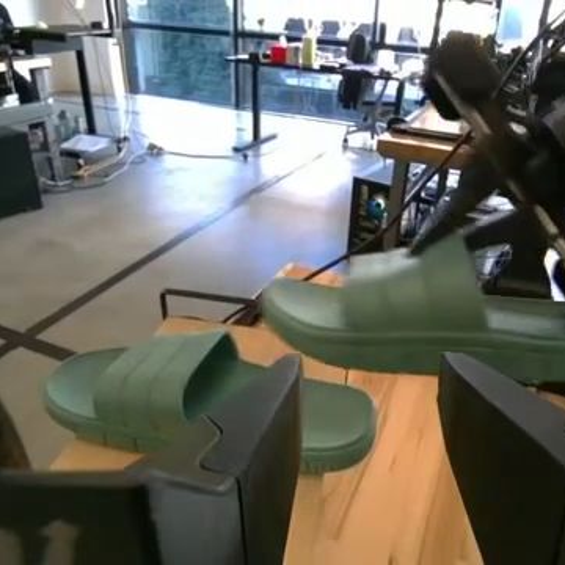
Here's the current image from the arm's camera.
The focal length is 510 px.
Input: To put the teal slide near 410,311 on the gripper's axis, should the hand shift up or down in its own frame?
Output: down
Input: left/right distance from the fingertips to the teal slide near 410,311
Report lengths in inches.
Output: right 1.4 inches
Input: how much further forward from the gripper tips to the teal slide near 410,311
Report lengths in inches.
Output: about 6.6 inches
